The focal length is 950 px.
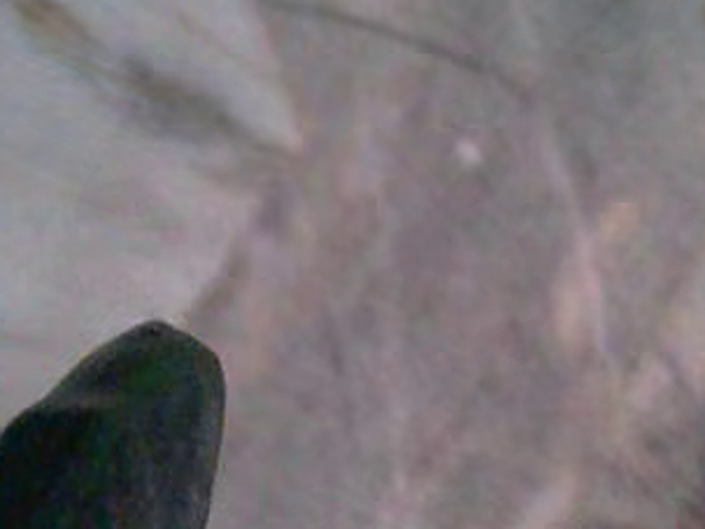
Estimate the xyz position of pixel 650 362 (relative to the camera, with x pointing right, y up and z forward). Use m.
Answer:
(0.235, -0.077, 0.724)

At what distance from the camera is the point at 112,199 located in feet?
2.176

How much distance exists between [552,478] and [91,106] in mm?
424

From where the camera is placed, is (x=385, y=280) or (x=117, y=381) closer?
(x=117, y=381)

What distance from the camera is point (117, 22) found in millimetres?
678

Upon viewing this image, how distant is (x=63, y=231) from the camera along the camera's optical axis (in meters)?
0.655

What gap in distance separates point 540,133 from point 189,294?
0.291 m

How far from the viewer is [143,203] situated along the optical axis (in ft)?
2.186

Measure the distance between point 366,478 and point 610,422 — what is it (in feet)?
0.642

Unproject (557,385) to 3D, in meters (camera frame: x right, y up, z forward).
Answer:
(0.157, -0.092, 0.707)

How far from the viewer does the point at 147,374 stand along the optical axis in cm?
8.6

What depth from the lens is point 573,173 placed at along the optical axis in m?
0.729

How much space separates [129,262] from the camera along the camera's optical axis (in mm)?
660

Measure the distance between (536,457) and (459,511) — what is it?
0.071 m

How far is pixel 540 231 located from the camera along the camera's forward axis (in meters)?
0.718

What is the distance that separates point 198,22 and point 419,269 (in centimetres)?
23.4

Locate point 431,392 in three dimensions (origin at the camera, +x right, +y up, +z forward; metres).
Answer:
(0.059, -0.094, 0.688)

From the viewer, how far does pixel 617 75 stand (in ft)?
2.447

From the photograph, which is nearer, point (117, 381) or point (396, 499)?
point (117, 381)

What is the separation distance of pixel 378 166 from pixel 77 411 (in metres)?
0.631
